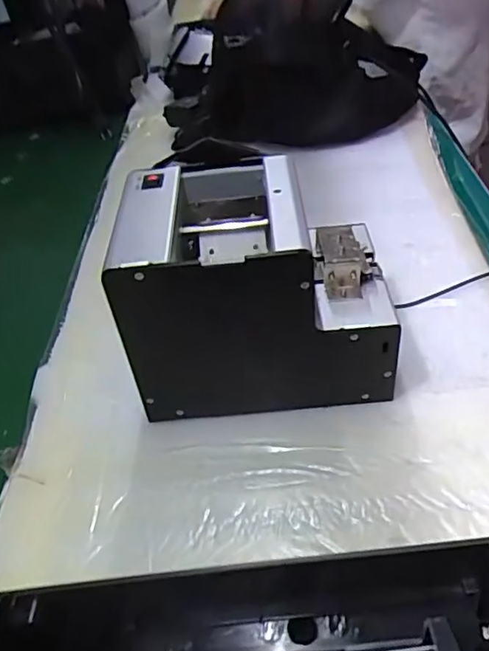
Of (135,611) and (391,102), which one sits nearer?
(135,611)

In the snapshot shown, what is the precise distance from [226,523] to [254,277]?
154mm

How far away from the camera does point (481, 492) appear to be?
34.7 cm

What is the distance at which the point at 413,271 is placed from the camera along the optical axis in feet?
1.677

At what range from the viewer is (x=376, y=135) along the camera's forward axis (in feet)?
2.368

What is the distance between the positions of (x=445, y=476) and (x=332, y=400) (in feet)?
0.299

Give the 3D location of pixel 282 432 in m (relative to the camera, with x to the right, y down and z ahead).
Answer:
(0.027, 0.076, 0.398)

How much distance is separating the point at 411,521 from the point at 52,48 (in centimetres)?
85.7

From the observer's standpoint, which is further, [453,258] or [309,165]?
[309,165]

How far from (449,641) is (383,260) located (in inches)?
15.44

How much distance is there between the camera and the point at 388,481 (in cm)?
35.9

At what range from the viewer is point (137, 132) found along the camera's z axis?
85.4cm

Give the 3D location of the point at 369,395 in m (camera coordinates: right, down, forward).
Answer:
(0.090, 0.050, 0.403)

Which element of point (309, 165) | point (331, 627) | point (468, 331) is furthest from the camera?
point (309, 165)

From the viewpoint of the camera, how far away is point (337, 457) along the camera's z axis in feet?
1.237

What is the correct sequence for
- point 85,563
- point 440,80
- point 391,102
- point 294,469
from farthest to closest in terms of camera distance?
point 440,80
point 391,102
point 294,469
point 85,563

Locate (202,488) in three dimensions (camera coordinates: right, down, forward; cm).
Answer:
(-2.8, 10.8, 37.2)

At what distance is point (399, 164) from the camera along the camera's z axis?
0.659 metres

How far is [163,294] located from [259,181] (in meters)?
0.131

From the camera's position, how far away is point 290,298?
342mm

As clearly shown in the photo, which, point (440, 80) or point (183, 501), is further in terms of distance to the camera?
point (440, 80)

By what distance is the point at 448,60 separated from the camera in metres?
1.014

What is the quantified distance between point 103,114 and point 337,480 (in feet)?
2.458
